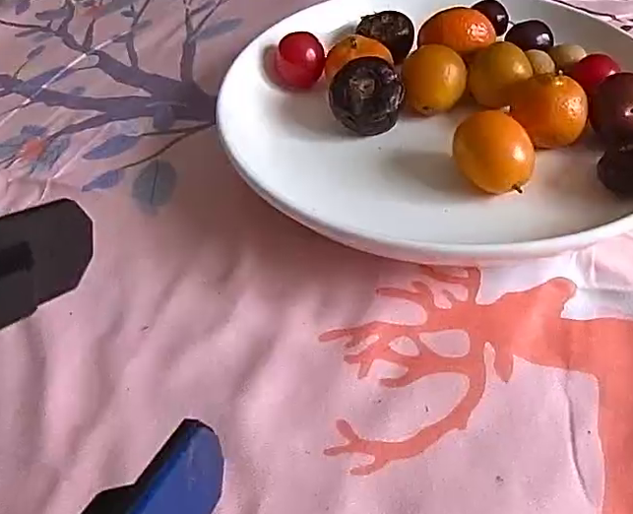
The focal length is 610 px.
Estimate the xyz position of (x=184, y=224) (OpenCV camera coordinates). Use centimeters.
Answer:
(-6.6, -1.5, 29.5)

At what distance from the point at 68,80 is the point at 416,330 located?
13.36 inches

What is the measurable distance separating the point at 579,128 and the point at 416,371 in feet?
0.50

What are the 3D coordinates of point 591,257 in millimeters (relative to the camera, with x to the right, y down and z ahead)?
(121, 0, 249)

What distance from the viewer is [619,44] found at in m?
0.33

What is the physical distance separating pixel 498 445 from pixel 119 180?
241 mm

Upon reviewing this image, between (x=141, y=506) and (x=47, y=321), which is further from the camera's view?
(x=47, y=321)

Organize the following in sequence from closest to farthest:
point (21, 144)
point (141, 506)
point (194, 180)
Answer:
point (141, 506) < point (194, 180) < point (21, 144)

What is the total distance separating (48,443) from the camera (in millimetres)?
220

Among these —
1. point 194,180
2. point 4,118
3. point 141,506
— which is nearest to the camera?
point 141,506

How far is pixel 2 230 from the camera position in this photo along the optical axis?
9.8 cm

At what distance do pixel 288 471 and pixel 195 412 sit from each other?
0.145 feet

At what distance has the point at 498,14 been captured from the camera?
35.3cm

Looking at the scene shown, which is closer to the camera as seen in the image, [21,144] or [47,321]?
[47,321]

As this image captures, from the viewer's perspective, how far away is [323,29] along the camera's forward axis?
36.9cm

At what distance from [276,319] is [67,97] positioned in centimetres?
26.5

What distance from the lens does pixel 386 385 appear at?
8.73 inches

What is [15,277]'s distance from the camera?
94 mm

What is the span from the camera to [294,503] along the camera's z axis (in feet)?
0.64

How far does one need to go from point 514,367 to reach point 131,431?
150 mm

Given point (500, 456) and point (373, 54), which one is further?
point (373, 54)

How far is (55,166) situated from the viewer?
342 mm

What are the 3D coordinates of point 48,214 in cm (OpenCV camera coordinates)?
(-5.2, -0.8, 10.9)
